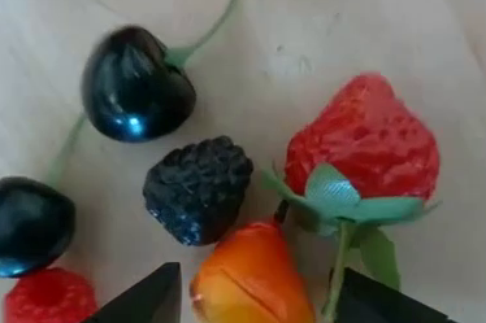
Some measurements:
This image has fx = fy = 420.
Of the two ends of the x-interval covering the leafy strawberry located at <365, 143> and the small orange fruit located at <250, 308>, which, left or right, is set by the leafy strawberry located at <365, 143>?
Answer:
right
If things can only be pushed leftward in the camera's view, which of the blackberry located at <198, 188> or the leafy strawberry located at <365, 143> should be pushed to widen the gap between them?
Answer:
the blackberry
